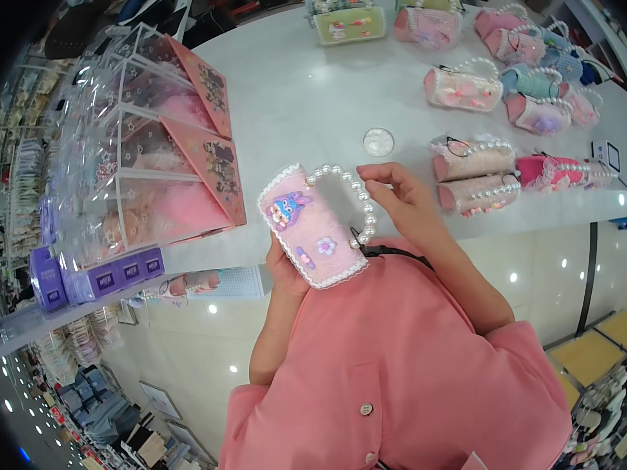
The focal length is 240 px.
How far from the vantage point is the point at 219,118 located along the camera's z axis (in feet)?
1.52

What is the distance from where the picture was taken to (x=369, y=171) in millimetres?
298

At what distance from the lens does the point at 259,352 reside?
387mm

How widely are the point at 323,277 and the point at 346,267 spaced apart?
0.118 ft

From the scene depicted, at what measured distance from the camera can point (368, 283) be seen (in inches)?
12.06

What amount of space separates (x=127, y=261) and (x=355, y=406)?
1.919 feet

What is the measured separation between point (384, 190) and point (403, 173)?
3.4 centimetres

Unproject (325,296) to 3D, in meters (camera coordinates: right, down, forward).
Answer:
(0.017, 0.087, 0.335)

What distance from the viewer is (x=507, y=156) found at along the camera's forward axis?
12.18 inches

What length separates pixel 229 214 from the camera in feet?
1.50

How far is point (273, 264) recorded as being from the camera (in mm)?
352

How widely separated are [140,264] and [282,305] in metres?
0.42

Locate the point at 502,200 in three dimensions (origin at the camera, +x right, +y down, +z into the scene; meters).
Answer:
(0.336, -0.068, 0.329)

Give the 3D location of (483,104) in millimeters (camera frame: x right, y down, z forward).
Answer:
(337, -277, 343)

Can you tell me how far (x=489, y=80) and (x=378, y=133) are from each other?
0.27m

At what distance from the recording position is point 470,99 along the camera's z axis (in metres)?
0.34

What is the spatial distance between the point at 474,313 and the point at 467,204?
0.18 meters

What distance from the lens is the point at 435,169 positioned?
16.82 inches

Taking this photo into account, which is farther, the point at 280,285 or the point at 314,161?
the point at 314,161
